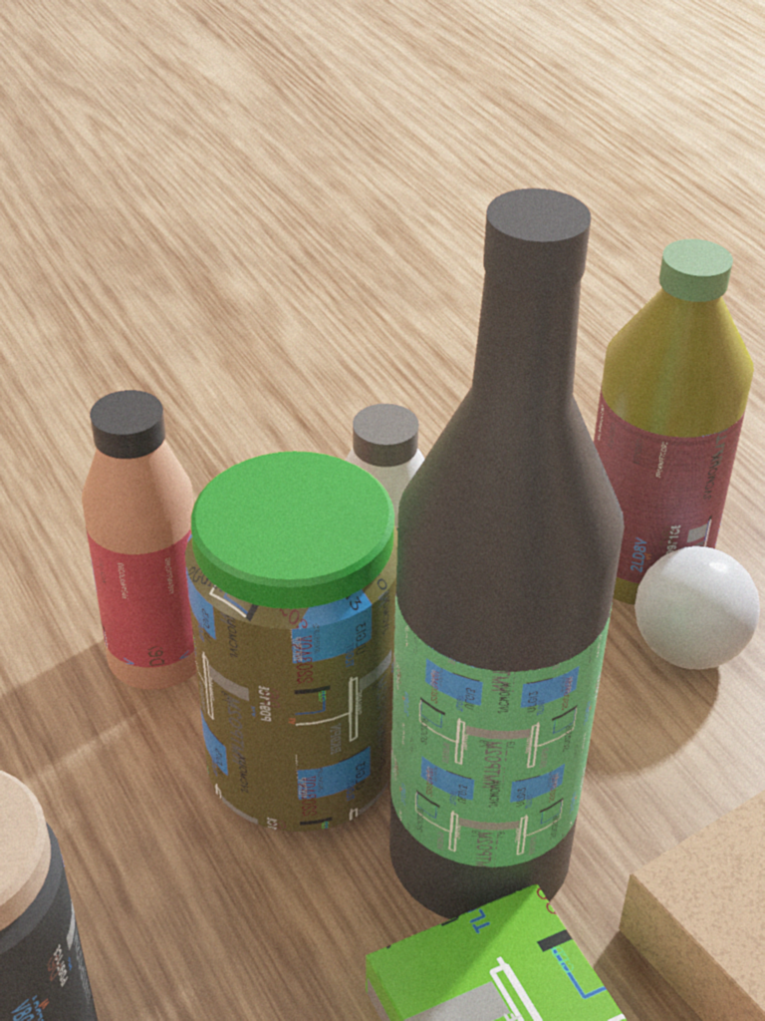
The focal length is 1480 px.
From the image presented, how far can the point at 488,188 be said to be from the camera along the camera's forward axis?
40.84 inches

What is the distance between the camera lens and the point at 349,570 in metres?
0.534

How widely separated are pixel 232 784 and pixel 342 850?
54 mm

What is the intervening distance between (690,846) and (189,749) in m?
0.223

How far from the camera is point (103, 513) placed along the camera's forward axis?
2.029 ft

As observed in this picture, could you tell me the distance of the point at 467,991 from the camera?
54.1cm

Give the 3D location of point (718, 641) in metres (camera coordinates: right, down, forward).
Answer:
(0.151, 0.059, 0.664)

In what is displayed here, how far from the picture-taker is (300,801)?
0.604m

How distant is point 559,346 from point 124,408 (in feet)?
0.767

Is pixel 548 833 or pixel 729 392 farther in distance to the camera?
pixel 729 392

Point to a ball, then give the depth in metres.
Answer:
[697, 608], 0.660 metres

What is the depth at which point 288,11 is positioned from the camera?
1.262 meters

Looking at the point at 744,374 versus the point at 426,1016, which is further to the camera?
the point at 744,374

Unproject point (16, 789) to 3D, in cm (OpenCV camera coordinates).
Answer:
(-11.6, 8.8, 46.7)

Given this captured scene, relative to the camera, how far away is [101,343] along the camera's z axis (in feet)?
2.923

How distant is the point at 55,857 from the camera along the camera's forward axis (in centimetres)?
47.0

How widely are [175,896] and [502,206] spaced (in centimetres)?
32.4
